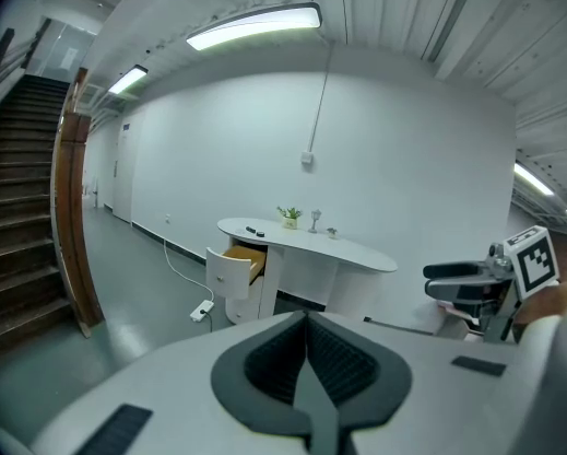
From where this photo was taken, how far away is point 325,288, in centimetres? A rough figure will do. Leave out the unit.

144

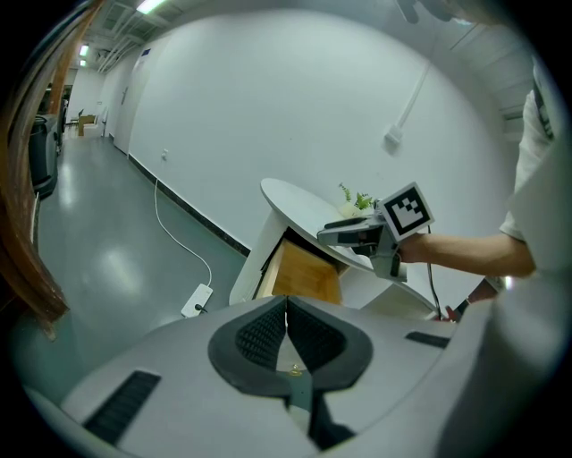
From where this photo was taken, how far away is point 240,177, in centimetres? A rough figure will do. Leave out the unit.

93

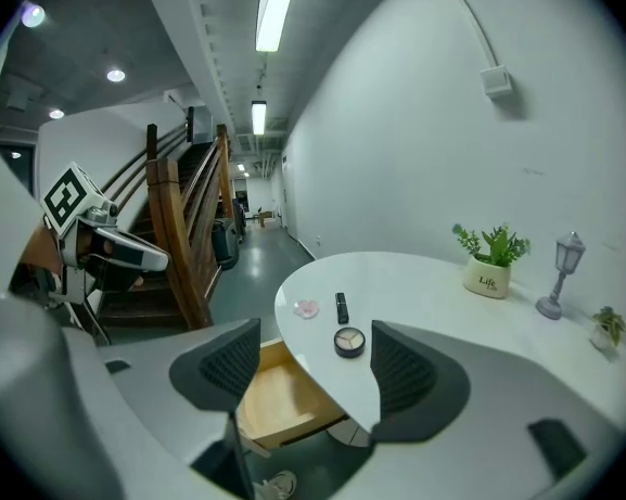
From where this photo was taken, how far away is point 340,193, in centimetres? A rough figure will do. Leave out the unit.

131

